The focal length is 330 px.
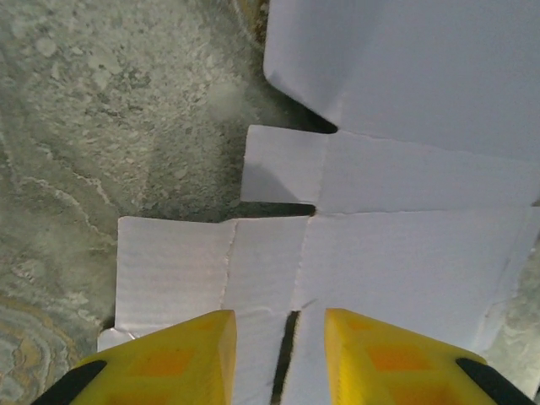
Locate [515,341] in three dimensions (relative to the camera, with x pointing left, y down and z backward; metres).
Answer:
(-0.250, 0.143, -0.339)

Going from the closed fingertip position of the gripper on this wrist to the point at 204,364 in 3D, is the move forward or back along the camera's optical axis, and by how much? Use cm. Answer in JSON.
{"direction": "back", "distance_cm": 3.1}

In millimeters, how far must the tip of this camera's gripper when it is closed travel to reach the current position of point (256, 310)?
42

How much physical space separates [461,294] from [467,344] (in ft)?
0.224

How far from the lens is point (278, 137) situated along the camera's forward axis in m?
0.118

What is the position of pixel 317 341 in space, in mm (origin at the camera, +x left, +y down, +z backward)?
(-21, 67, -160)

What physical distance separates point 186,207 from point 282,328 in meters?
0.072

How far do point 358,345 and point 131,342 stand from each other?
4.8 centimetres

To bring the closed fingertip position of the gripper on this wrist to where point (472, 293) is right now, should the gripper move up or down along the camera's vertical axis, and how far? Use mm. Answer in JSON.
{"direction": "down", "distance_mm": 30}

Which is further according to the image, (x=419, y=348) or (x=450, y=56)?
(x=450, y=56)

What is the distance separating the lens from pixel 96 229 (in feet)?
0.315

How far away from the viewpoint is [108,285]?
0.102 m

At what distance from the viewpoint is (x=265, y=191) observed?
4.83 inches

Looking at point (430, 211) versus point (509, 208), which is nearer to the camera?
point (430, 211)

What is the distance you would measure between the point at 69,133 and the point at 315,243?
0.096 metres

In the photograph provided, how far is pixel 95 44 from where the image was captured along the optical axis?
84 mm

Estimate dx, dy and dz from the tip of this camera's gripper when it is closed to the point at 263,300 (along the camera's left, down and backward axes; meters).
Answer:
(0.006, 0.004, -0.040)

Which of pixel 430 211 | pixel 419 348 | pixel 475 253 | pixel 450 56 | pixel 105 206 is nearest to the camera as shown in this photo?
pixel 419 348

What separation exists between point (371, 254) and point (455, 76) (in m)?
0.093

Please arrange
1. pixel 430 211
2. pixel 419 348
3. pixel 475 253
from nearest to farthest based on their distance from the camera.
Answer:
pixel 419 348
pixel 430 211
pixel 475 253

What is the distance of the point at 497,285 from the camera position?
25.7cm

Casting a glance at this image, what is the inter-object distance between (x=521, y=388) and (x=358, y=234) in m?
0.421

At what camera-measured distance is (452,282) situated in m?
0.212

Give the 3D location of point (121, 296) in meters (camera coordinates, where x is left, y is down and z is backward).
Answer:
(0.049, 0.030, -0.105)

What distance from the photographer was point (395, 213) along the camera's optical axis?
16.1 centimetres

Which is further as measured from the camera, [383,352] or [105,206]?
[105,206]

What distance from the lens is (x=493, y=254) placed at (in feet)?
0.762
